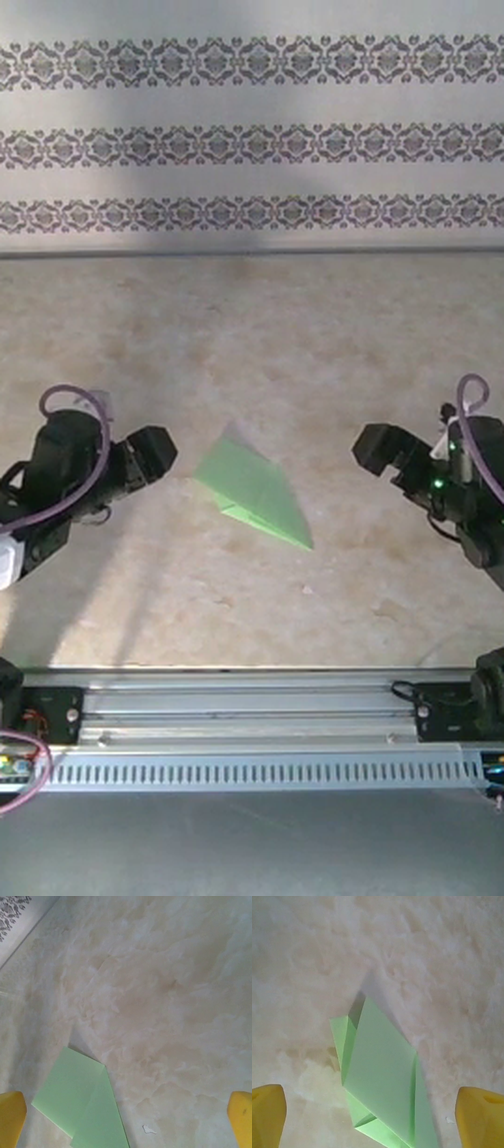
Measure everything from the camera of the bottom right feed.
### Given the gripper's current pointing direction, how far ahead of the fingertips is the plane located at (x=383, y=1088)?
Approx. 0.100 metres.

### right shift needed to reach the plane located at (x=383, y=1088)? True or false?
True

